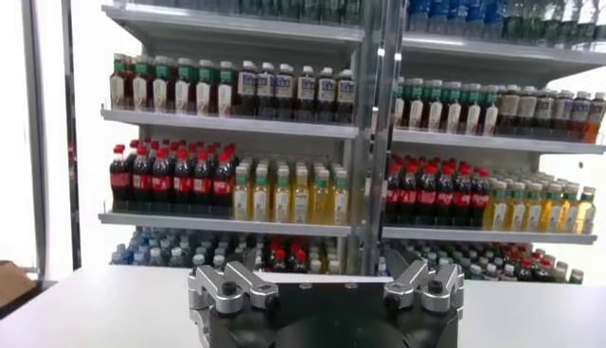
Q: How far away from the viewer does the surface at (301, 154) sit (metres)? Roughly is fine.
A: roughly 1.45 metres
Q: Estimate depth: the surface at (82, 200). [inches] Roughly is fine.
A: roughly 65 inches
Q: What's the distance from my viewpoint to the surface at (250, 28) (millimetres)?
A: roughly 1057 millimetres
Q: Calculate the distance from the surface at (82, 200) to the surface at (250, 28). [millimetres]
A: roughly 1319 millimetres
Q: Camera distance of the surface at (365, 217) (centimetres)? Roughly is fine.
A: roughly 104 centimetres
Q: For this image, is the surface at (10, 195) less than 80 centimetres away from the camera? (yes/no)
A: no
